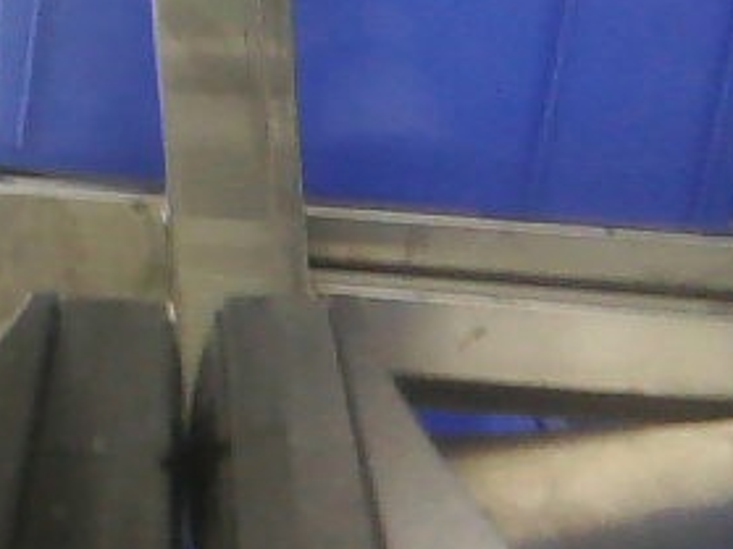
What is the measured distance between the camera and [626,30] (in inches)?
29.22

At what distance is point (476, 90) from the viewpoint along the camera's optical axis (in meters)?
0.731

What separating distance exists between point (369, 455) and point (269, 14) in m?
0.501

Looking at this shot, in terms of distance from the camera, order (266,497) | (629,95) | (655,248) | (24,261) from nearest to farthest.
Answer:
(266,497)
(24,261)
(655,248)
(629,95)

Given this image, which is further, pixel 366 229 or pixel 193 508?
pixel 366 229

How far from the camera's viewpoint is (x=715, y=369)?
67.3 centimetres

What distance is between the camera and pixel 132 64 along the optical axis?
0.667m

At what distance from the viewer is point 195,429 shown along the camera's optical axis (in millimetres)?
100

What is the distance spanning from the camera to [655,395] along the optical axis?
67.2 centimetres

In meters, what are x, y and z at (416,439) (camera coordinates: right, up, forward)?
(0.003, -0.012, 0.097)

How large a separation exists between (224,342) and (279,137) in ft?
1.624

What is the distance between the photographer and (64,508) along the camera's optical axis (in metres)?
0.085

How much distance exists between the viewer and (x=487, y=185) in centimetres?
74.8

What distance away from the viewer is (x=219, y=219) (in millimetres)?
599

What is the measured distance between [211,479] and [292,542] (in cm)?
1.1

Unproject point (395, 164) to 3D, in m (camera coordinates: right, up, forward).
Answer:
(0.016, 0.060, 0.732)

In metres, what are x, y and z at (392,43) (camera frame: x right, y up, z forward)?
(0.015, 0.125, 0.711)

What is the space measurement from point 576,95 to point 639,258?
10.4cm

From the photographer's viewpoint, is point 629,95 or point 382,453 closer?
point 382,453

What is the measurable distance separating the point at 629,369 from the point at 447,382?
8.5 cm

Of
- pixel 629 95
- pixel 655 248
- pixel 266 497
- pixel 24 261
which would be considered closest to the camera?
pixel 266 497

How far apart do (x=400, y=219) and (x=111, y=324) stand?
1.863 feet

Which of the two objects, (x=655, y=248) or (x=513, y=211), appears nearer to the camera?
(x=655, y=248)
